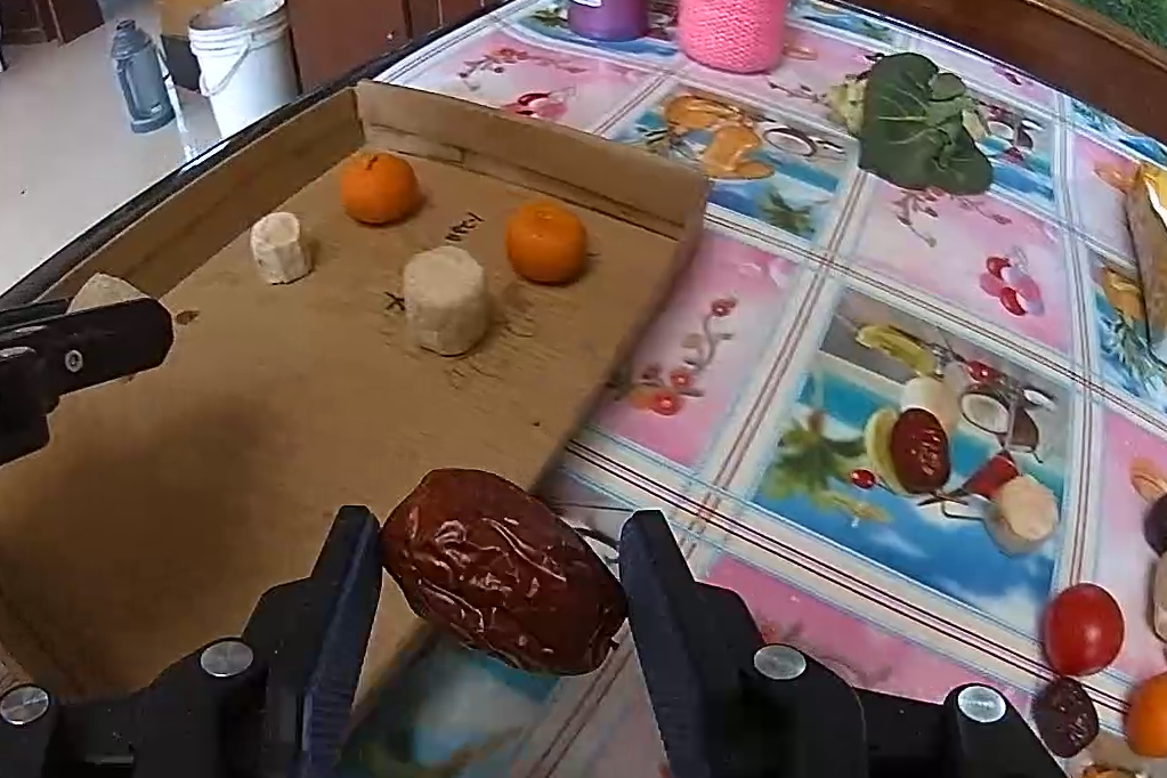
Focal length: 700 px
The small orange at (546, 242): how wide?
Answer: The breadth of the small orange at (546, 242) is about 1.3 in.
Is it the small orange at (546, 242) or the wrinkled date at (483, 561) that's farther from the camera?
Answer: Looking at the small orange at (546, 242) and the wrinkled date at (483, 561), the one further back is the small orange.
